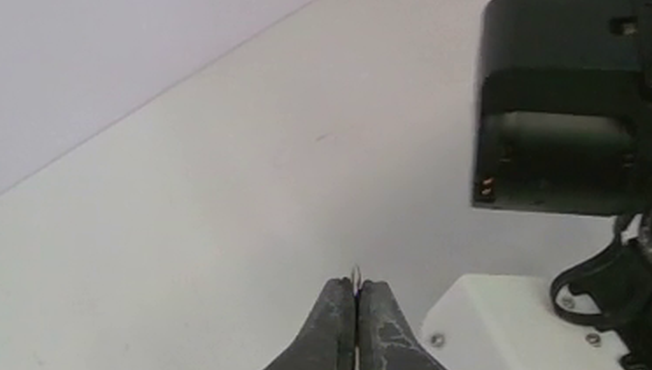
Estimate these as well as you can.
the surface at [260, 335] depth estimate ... 510 mm
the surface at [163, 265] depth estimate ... 582 mm
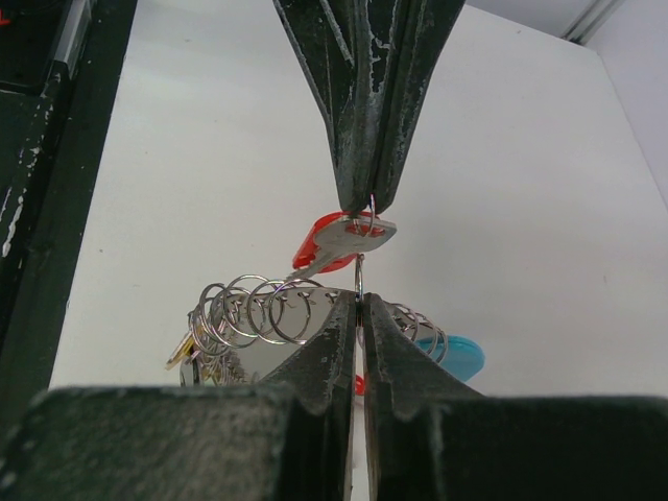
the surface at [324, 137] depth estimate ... 451 mm
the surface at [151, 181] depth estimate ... 372 mm
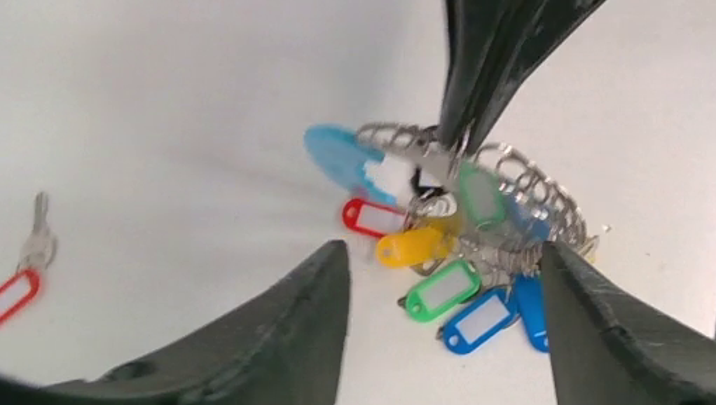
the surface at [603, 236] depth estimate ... 345 mm
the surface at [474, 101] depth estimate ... 185 mm
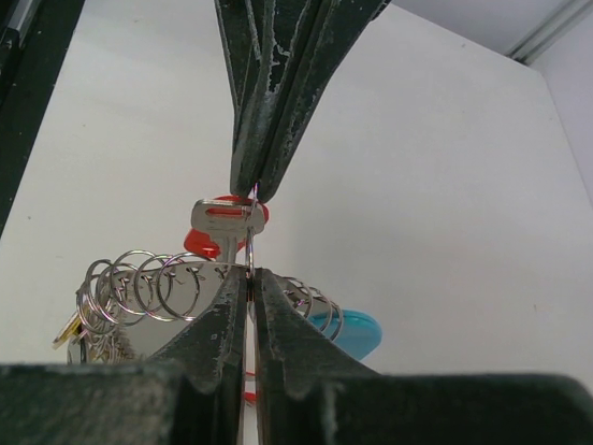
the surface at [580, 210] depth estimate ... 659 mm
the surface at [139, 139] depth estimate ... 385 mm
